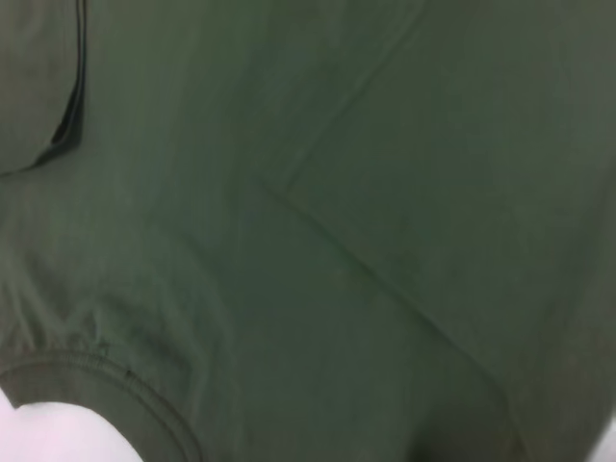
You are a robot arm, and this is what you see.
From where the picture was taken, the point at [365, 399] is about 0.235 meters away.
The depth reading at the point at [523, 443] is 0.204 meters.
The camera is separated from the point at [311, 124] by 0.268 meters.
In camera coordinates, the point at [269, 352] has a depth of 0.263 meters.
